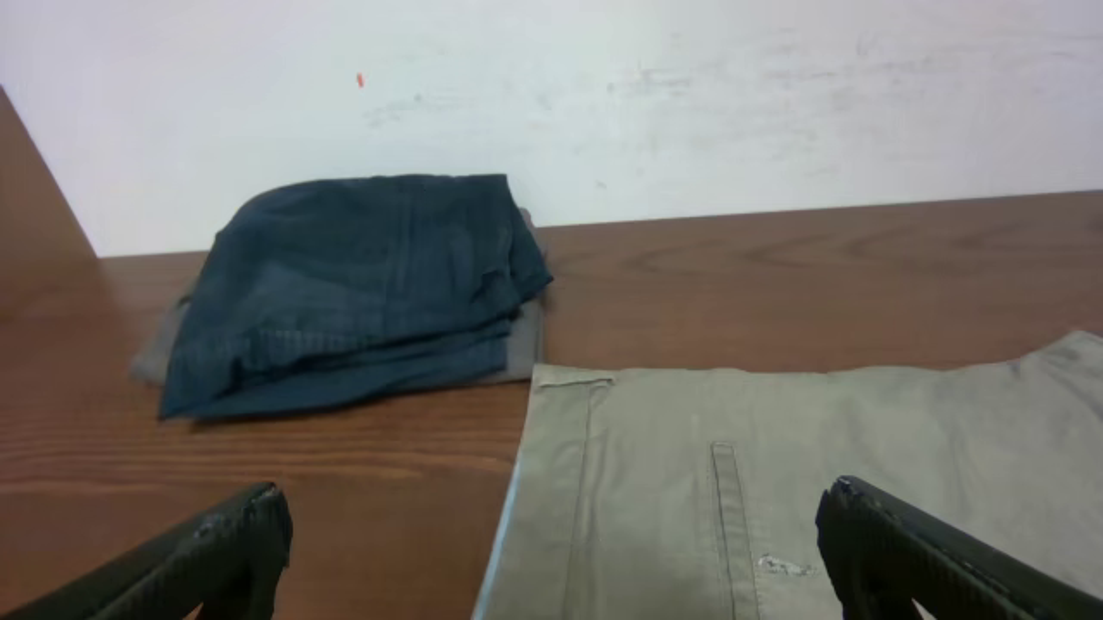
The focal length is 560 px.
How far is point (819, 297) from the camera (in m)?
0.45
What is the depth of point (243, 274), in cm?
42.2
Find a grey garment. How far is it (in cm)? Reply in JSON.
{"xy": [679, 462], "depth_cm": 31.7}
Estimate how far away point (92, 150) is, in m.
0.56
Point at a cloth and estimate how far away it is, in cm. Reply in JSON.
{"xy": [369, 276], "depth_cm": 42.7}
